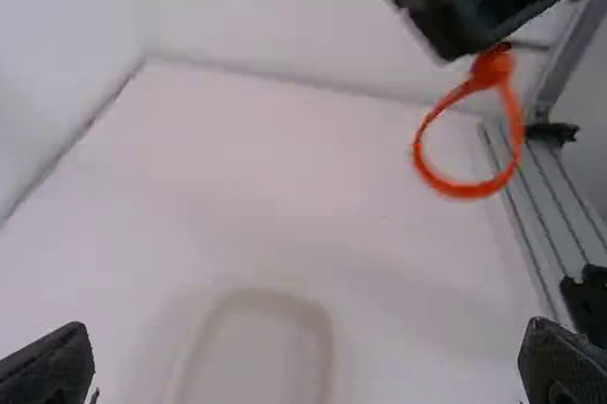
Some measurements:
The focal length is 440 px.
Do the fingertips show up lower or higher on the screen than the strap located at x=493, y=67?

lower

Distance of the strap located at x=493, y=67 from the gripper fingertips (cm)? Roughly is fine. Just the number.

7

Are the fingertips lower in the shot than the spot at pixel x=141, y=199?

yes

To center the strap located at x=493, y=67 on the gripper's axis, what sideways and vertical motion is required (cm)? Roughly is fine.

right by 4 and up by 5

